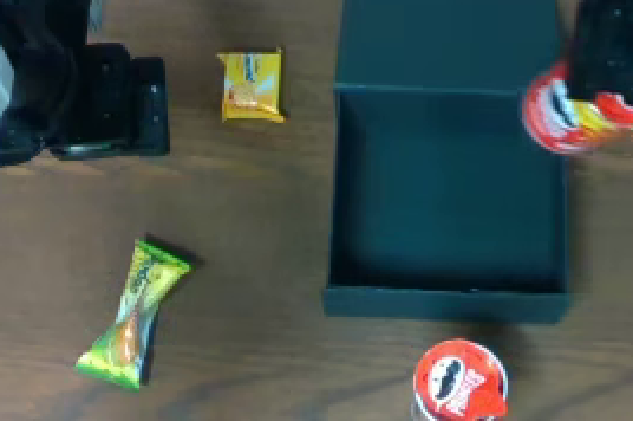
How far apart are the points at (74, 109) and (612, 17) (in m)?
0.331
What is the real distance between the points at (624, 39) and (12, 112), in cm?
36.6
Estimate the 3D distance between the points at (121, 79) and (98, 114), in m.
0.027
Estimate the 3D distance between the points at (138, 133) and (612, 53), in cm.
30.0
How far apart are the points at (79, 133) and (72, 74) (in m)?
0.045
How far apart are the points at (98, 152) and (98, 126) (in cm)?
1.7
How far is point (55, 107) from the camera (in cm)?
62.5
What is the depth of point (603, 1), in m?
0.663
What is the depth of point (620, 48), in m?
0.662
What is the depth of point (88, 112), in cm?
66.4
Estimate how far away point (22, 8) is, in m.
0.516
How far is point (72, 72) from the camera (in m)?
0.629
